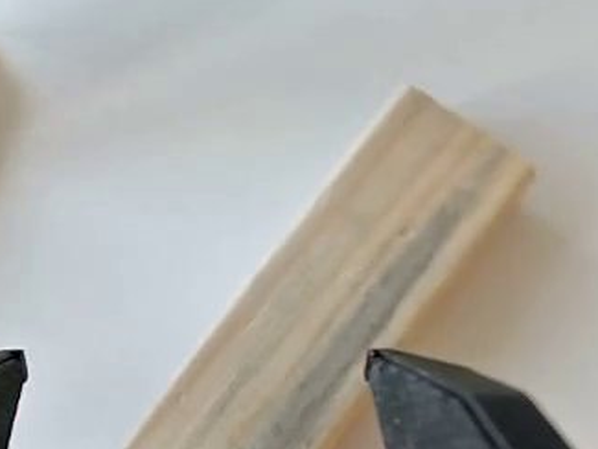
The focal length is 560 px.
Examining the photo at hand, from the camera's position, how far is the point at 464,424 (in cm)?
7.1

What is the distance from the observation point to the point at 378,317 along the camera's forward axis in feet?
0.405

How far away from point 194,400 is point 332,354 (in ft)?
0.105

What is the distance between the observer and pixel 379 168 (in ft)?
0.458

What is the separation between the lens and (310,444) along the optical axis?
111 millimetres

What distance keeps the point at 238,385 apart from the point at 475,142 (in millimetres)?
77

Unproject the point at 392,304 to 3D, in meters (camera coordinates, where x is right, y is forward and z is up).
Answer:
(0.020, 0.125, -0.018)

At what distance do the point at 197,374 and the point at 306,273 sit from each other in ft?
0.111

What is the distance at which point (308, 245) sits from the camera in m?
0.132

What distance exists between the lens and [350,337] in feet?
0.399

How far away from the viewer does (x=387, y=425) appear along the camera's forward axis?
0.312 feet

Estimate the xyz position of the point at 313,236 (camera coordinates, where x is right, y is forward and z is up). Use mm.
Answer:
(3, 133, -3)

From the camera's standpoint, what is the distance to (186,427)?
0.115 m

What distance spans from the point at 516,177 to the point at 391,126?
30mm

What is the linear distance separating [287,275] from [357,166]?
0.031 meters

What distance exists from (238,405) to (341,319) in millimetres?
30

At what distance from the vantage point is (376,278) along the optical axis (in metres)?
0.127

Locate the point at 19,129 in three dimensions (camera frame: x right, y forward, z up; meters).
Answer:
(-0.092, 0.182, 0.032)
